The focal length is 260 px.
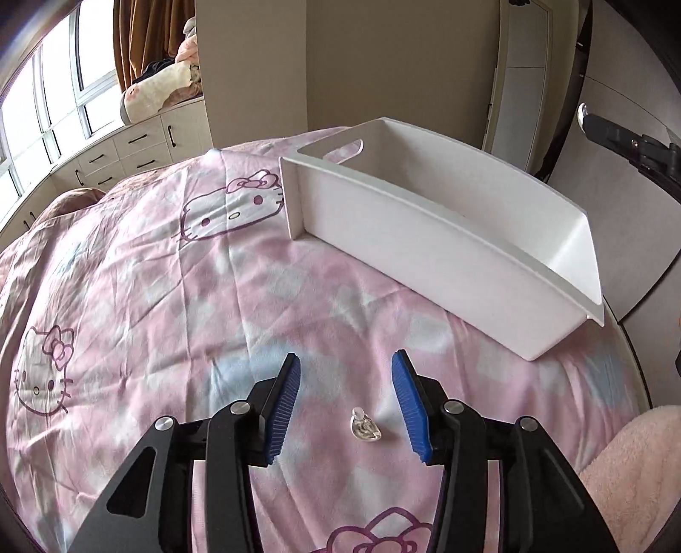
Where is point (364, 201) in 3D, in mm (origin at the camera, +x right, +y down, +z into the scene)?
(17, -72, 197)

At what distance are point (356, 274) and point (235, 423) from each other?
197mm

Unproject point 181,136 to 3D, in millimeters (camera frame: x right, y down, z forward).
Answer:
(-831, -806, 969)

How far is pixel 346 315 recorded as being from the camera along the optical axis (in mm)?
226

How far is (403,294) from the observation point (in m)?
0.24

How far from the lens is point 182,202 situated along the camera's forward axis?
12.72 inches

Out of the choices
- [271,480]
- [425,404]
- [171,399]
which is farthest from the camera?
[171,399]

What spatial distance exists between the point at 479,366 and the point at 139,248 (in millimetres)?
421

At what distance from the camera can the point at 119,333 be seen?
8.17 inches

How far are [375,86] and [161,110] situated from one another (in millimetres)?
1031

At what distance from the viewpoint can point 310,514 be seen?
0.432 feet

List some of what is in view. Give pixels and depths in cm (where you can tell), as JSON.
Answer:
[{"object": "clear drop-shaped pendant", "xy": [364, 429]}, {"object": "pink Hello Kitty bedspread", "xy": [149, 289], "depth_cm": 24.0}, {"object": "white bin", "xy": [430, 238], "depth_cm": 18.1}, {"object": "fluffy pink sleeve", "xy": [630, 477]}]

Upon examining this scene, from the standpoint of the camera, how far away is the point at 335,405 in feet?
0.60

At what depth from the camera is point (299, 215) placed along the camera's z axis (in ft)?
0.88

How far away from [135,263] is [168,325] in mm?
126

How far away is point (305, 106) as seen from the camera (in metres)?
0.77

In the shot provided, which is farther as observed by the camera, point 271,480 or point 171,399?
point 171,399

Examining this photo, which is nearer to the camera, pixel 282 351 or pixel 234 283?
pixel 282 351
